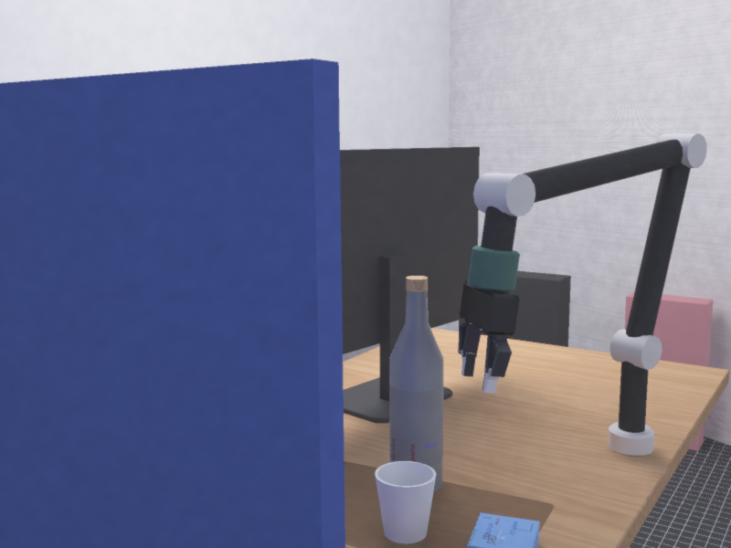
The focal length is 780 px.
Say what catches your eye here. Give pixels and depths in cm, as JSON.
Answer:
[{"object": "cup", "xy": [405, 500], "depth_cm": 93.3}, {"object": "bottle", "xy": [417, 386], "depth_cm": 105.7}]

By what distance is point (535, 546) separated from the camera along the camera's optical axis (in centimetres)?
92.1

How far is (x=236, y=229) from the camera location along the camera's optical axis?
1.252ft

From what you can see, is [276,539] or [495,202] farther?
[495,202]

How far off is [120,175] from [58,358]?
0.433 ft

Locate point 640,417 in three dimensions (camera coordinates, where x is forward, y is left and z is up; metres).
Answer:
(1.206, -0.428, -0.224)

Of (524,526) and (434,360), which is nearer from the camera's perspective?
(524,526)

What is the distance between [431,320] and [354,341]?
0.730 feet

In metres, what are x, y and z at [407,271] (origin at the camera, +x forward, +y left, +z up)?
(1.434, -0.079, 0.004)

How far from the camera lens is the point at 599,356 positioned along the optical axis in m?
1.75

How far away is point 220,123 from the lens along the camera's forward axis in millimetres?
377

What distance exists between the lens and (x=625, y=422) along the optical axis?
121.3 centimetres

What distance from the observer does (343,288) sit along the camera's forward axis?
134.9 centimetres

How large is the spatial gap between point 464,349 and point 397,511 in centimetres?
23.1

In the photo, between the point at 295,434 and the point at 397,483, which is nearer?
the point at 295,434

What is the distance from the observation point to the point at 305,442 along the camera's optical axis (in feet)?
1.24

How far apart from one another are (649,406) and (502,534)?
0.63m

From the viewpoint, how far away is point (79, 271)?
45.4cm
